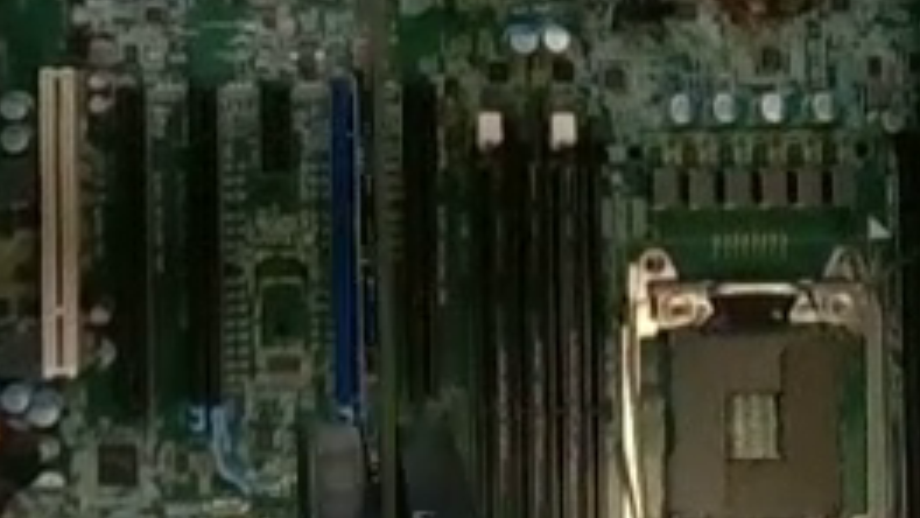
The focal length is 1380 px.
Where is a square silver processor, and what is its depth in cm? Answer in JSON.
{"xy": [753, 383], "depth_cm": 39.5}
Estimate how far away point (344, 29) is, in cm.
39.9
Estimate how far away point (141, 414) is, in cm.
39.5
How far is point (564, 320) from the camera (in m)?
0.394
